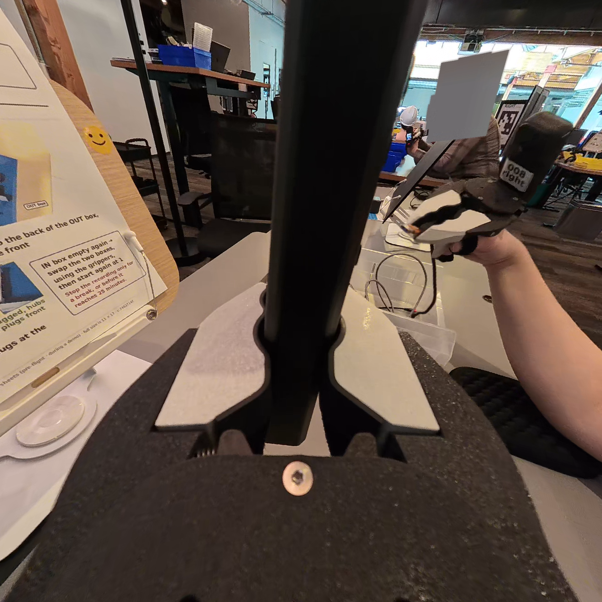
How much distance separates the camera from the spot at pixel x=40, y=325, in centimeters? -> Approx. 20.8 cm
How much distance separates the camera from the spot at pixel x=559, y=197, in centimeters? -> Approx. 459.1 cm
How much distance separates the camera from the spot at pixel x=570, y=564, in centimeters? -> Approx. 25.0 cm
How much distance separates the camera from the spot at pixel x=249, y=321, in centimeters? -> Approx. 9.7 cm
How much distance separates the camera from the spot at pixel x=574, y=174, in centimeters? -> Approx. 382.5 cm
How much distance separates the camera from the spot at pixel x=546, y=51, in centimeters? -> Approx. 449.3 cm
